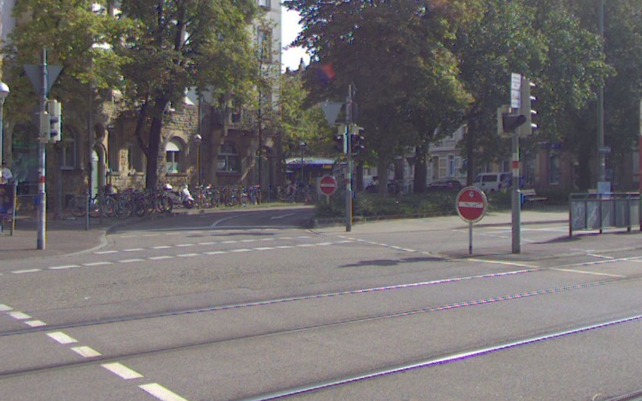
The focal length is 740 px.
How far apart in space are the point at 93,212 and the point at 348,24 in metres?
11.6

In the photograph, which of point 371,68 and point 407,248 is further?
point 371,68

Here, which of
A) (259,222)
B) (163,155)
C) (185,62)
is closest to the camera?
(259,222)

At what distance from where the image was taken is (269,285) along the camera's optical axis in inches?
385

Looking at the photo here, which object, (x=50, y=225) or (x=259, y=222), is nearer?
(x=50, y=225)

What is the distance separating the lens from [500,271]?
38.7 ft

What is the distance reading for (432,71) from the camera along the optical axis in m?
28.9

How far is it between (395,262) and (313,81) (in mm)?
19107

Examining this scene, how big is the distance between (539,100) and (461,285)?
90.8 ft

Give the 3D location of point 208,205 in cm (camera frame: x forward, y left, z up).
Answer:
(3618, 559, -23)

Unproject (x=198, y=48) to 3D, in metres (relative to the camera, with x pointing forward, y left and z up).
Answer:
(33.08, 5.58, 6.65)

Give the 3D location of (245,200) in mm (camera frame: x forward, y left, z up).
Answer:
(40318, 4188, 34)

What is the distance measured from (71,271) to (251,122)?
36864 mm

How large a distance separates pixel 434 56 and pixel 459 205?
1364 centimetres

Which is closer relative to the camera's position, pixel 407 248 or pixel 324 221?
pixel 407 248

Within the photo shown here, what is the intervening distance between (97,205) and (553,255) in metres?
17.3

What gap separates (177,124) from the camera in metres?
43.0

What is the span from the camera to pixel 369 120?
29.3 m

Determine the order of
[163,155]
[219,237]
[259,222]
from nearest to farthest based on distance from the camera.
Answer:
1. [219,237]
2. [259,222]
3. [163,155]

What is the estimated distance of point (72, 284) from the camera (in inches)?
381

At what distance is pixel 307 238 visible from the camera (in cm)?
1743

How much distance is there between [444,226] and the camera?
887 inches

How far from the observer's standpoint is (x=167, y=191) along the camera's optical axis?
117 feet
